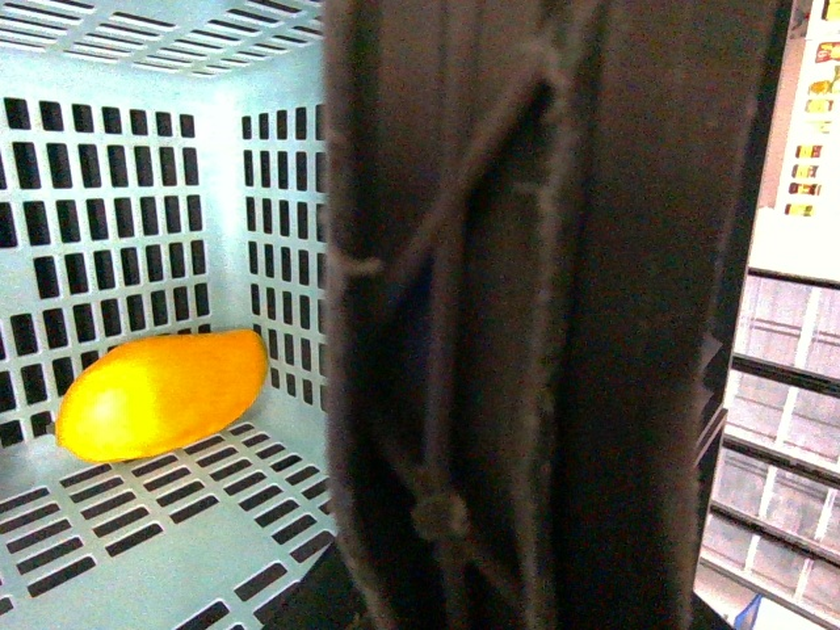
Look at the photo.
Does the mango at (158, 395) stretch wider than 10 cm? True or false? -> False
